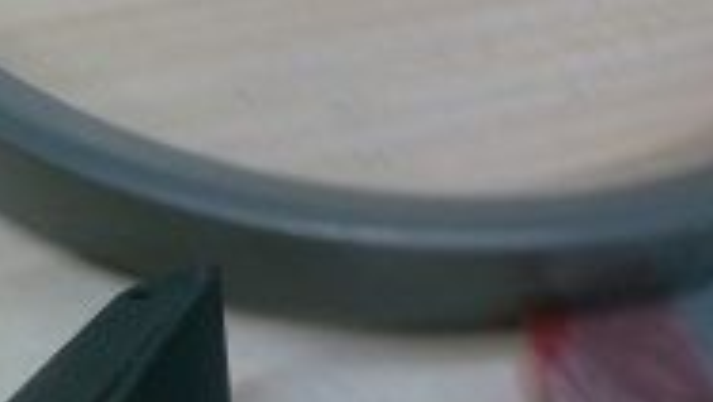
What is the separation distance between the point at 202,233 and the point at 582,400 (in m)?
0.062

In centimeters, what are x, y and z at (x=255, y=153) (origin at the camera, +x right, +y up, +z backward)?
(-1.6, 0.8, -13.9)

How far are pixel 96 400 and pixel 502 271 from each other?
0.068 m

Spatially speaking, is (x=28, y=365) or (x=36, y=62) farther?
(x=36, y=62)

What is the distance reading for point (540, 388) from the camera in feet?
0.406

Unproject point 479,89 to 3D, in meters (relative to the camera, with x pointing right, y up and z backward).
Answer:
(0.022, 0.020, -0.148)

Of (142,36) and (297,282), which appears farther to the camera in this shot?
(142,36)

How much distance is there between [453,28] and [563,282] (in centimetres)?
5.4

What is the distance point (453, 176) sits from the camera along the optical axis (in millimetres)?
139

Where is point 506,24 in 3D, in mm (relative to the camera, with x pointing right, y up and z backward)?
(28, 33, -154)

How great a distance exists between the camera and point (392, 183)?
13.8 centimetres

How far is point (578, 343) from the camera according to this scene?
0.126 meters

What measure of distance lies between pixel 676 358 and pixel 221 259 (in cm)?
7.2

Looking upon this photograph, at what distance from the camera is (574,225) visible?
122mm

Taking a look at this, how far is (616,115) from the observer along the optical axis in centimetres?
14.7

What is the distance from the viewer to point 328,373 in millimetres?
123

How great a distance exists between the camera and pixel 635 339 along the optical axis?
127mm

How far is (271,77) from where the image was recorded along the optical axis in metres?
0.146

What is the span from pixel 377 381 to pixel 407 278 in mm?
17

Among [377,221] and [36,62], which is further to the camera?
[36,62]

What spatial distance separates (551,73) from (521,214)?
0.038 meters
